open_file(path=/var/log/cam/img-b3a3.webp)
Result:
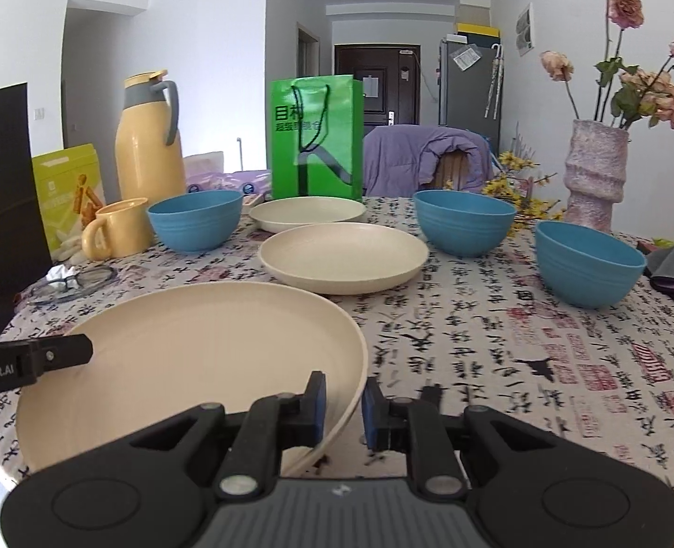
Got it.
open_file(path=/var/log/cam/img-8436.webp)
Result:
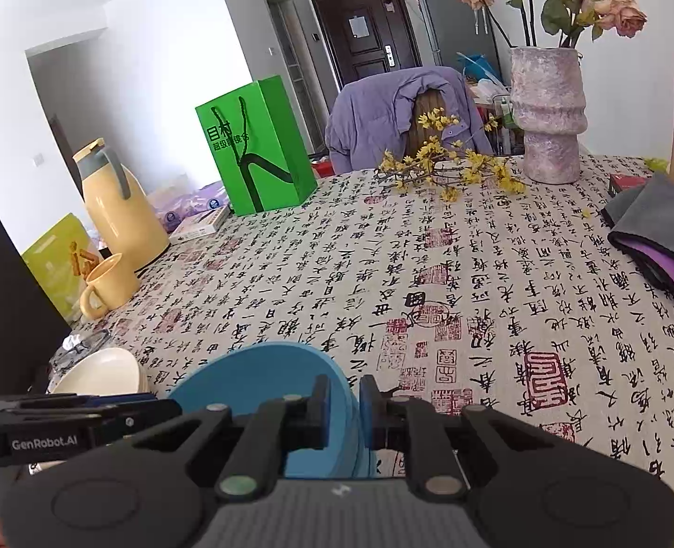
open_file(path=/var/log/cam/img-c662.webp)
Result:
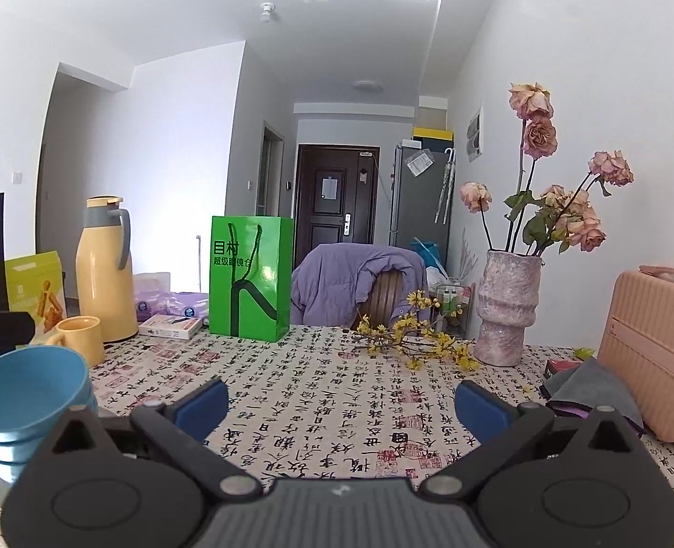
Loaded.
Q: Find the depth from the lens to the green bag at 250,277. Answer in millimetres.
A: 737 millimetres.
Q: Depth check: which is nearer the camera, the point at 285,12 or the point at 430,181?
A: The point at 285,12.
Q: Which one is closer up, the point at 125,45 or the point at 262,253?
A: The point at 262,253.
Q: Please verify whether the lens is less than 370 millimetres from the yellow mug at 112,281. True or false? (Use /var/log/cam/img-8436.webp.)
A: False.
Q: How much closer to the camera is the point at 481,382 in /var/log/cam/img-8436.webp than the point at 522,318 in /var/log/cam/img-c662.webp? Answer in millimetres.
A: 374 millimetres.
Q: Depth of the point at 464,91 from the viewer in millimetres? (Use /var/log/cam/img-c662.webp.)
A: 2622 millimetres.
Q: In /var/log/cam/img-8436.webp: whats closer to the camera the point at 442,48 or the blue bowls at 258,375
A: The blue bowls at 258,375.
